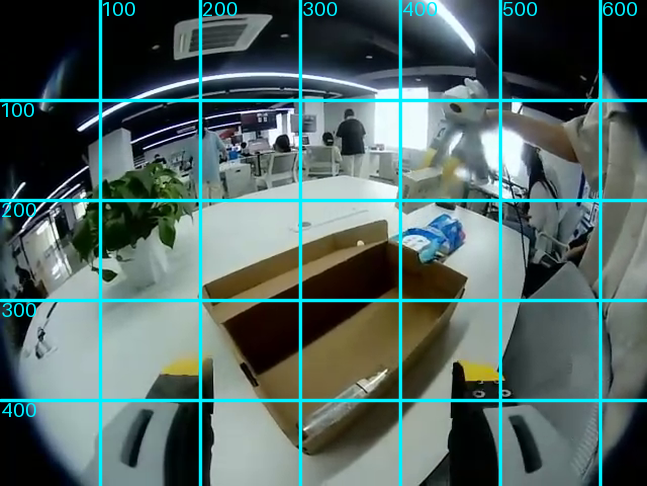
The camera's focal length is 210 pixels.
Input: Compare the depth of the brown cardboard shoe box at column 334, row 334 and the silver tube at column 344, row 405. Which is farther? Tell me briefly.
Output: Looks like the brown cardboard shoe box.
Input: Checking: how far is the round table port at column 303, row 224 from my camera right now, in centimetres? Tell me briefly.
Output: About 64.7 centimetres from the camera.
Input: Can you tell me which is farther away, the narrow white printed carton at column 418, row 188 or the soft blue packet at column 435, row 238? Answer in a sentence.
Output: My answer is the soft blue packet.
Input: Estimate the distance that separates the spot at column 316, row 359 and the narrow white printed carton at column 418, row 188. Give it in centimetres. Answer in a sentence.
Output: I get 28.3 centimetres.
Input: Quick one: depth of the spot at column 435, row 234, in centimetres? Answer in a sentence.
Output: That's 47.6 centimetres.
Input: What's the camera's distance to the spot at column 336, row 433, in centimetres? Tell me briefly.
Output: Roughly 17.0 centimetres from the viewpoint.
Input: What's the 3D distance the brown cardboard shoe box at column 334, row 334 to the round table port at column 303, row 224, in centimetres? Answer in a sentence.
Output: It comes to 42.5 centimetres.
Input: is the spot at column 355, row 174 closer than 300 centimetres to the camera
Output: No.
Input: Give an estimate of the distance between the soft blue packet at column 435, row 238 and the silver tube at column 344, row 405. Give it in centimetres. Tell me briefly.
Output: 41.2 centimetres
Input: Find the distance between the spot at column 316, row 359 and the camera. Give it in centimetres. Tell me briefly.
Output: 26.3 centimetres, roughly.
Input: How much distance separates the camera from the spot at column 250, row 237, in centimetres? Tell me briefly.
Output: About 58.2 centimetres.
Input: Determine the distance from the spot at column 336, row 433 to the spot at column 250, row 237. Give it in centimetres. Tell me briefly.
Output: About 54.2 centimetres.
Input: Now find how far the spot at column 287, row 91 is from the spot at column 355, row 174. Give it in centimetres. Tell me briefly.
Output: Estimated: 328.7 centimetres.
